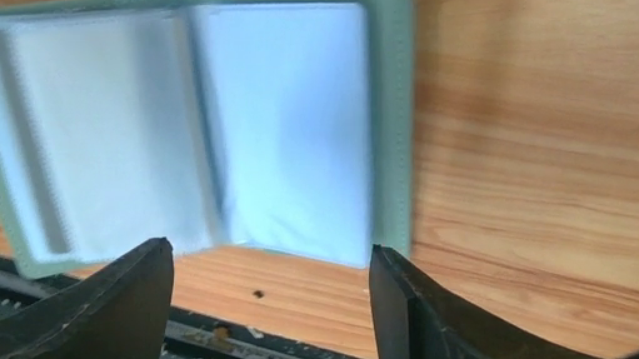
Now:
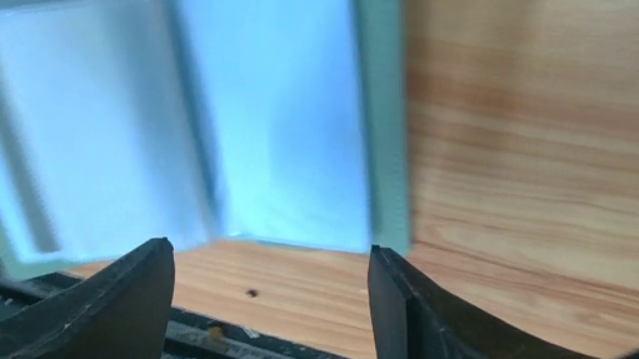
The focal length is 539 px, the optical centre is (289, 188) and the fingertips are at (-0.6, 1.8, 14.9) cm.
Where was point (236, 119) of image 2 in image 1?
[246, 133]
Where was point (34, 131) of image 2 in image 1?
[53, 138]
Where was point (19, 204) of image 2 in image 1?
[36, 206]
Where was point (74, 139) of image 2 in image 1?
[91, 146]
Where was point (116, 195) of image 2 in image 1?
[130, 200]
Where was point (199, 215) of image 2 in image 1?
[206, 221]
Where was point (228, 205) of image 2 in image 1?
[236, 212]
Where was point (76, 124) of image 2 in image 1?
[94, 132]
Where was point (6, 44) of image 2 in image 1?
[33, 55]
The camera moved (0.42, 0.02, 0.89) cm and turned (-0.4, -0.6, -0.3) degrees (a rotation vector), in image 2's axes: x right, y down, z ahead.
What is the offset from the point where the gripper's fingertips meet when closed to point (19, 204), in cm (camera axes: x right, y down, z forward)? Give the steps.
Same point in image 1: (36, 206)
Lens distortion: small
Without the rotation = (36, 206) rotated by (0.4, 0.6, 0.3) degrees = (43, 201)
Shift in x = 43 - 19 = 24 px
Pixels from centre = 43 - 289 = -246 px
Depth = (focal length × move right - pixels from centre × move ahead) / shift = (539 × 0.42 - (-246) × 0.89) / 24 = (226.38 - (-218.94)) / 24 = 445.32 / 24 = 18.6 cm
Right of the camera = (x - centre x) × depth / focal length = (19 - 289) × 18.6 / 539 = -9.3 cm
Down from the camera = (y - centre y) × depth / focal length = (204 - 188) × 18.6 / 539 = 0.6 cm
Offset = (right, down, depth) - fingertips = (-9.3, 0.6, 18.6) - (-0.6, 1.8, 14.9) = (-8.7, -1.2, 3.7) cm
Between the fingers? no
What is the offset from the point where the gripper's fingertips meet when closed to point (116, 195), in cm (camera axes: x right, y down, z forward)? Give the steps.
Same point in image 1: (130, 200)
Lens distortion: small
Without the rotation = (130, 200) rotated by (0.4, 0.6, 0.3) degrees = (136, 195)
Shift in x = 136 - 116 = 20 px
Pixels from centre = 136 - 289 = -153 px
Depth = (focal length × move right - pixels from centre × move ahead) / shift = (539 × 0.42 - (-153) × 0.89) / 20 = (226.38 - (-136.17)) / 20 = 362.55 / 20 = 18.1 cm
Right of the camera = (x - centre x) × depth / focal length = (116 - 289) × 18.1 / 539 = -5.8 cm
Down from the camera = (y - centre y) × depth / focal length = (195 - 188) × 18.1 / 539 = 0.2 cm
Offset = (right, down, depth) - fingertips = (-5.8, 0.2, 18.1) - (-0.6, 1.8, 14.9) = (-5.2, -1.6, 3.2) cm
Between the fingers? no
